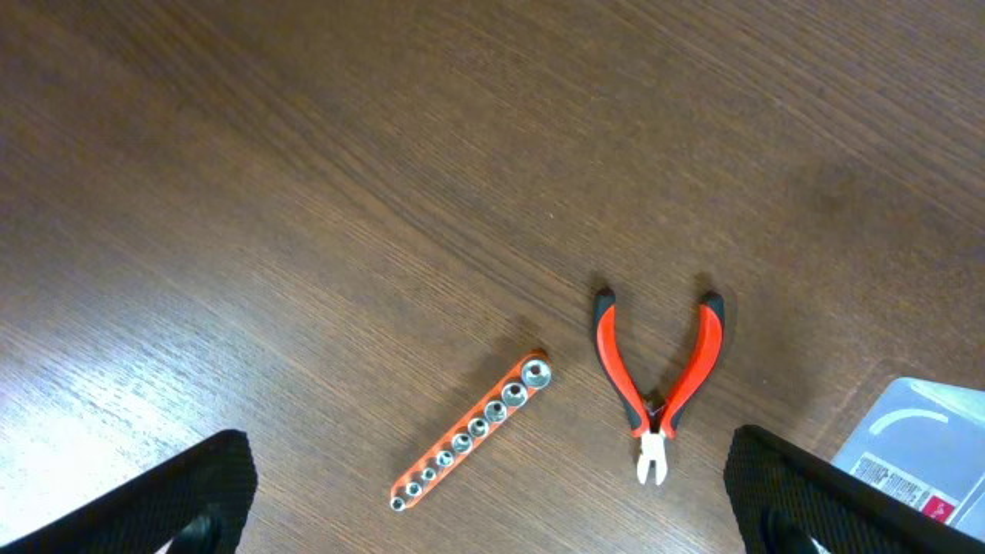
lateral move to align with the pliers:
right 8.8 cm
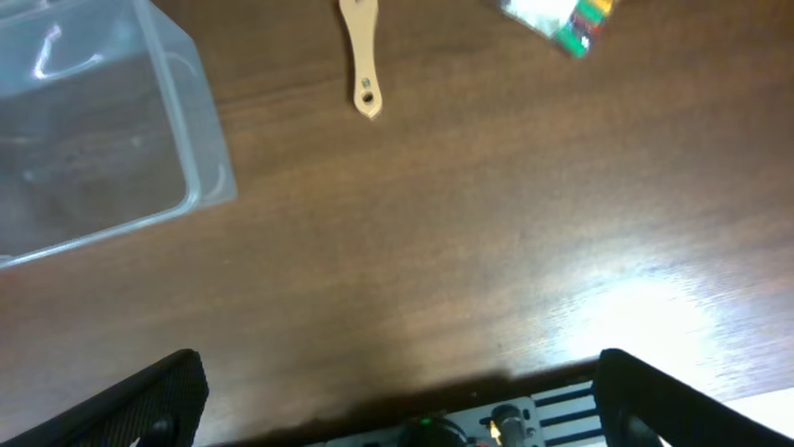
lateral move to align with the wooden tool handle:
left 3.0 cm
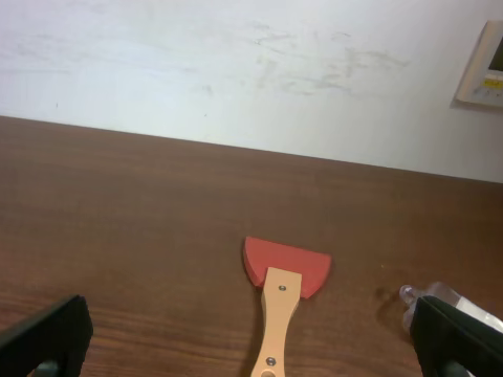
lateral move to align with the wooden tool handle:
right 3.2 cm
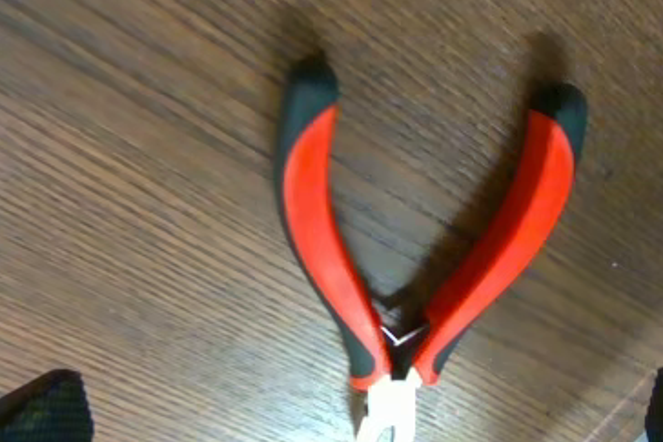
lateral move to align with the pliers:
right 3.1 cm
